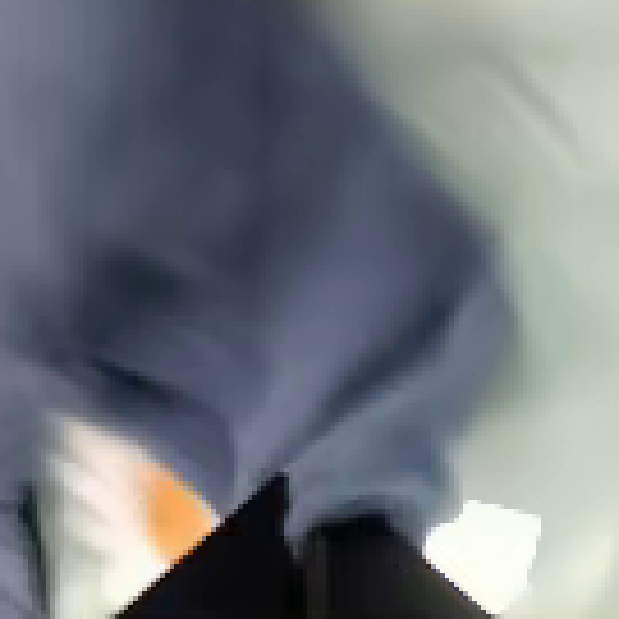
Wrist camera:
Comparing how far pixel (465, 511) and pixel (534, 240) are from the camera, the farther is pixel (465, 511).
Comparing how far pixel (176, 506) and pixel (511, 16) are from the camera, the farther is pixel (176, 506).
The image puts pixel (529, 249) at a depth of 23 centimetres.
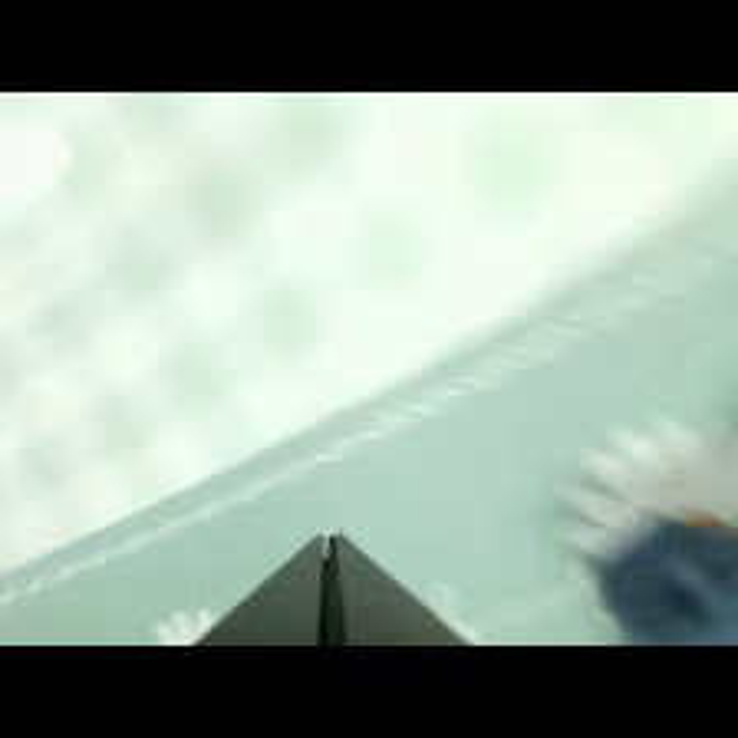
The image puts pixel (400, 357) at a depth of 44 centimetres.
